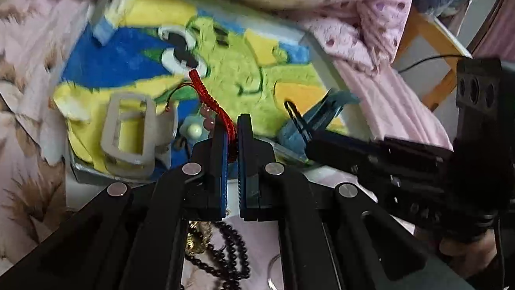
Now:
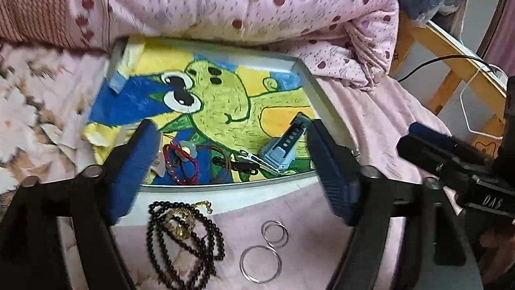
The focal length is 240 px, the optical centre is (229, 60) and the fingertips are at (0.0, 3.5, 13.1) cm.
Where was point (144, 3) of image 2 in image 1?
out of view
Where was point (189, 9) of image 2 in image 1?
out of view
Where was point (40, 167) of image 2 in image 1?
out of view
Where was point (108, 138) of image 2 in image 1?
[89, 108]
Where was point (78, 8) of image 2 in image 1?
out of view
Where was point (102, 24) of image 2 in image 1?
out of view
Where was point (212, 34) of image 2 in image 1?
out of view
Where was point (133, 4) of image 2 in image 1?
out of view
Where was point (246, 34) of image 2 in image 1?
out of view
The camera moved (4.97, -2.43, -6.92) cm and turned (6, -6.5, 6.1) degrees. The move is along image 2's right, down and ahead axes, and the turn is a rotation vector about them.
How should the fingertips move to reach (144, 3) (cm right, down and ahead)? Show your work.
In image 1: out of view, so can't triangulate
Depth by eye ≈ 30.0 cm
Right of the camera ≈ -11.3 cm
Down from the camera ≈ -7.5 cm
Offset = (right, down, depth) - fingertips = (-11.3, -7.5, 30.0) - (0.0, 3.5, 13.1) = (-11.3, -11.0, 16.9) cm
Would the fingertips close on that exact spot? no
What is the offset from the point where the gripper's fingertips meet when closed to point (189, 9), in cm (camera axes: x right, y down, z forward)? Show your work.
In image 1: out of view, so can't triangulate
Depth by eye ≈ 32.7 cm
Right of the camera ≈ -5.5 cm
Down from the camera ≈ -7.1 cm
Offset = (right, down, depth) - fingertips = (-5.5, -7.1, 32.7) - (0.0, 3.5, 13.1) = (-5.5, -10.6, 19.6) cm
Would the fingertips close on that exact spot? no
